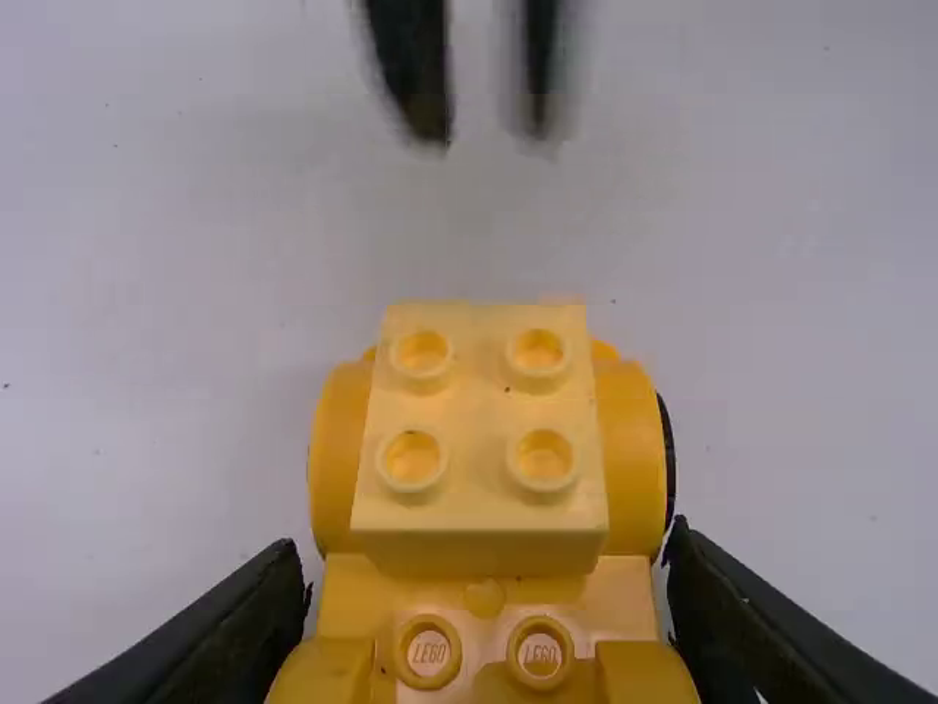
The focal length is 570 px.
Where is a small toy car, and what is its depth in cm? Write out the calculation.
Location: (345, 594)
Edge pixels: (311, 502), (671, 502)
Span in the image = 671 - 311 = 360 px
True span ≈ 5.4 cm
Distance = focal length × true span / span in the image = 570 × 5.4 / 360 = 8.6 cm
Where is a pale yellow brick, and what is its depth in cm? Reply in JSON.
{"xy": [481, 396], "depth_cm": 8.0}
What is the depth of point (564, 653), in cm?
7.7
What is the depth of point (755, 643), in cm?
6.5
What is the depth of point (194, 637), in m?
0.063
